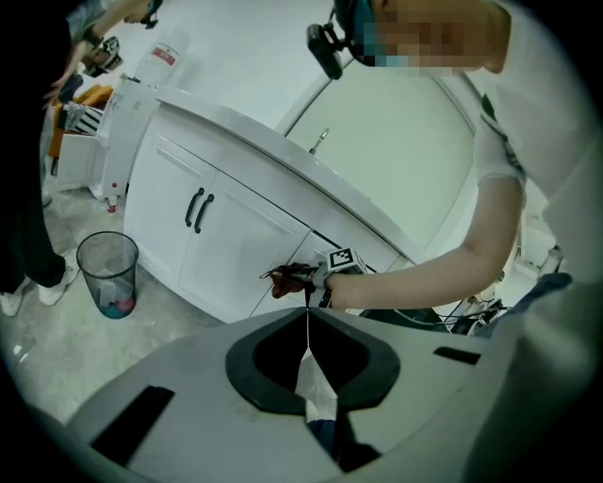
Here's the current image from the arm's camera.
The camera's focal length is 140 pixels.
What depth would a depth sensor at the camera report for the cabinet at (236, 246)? about 374 mm
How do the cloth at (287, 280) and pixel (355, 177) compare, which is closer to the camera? the cloth at (287, 280)
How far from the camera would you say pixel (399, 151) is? about 866 mm
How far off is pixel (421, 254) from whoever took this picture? about 382 mm
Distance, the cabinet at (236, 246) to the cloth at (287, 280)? about 173 mm
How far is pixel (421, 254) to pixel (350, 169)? about 753 mm
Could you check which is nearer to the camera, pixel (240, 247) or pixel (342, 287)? pixel (342, 287)
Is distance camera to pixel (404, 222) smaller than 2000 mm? yes
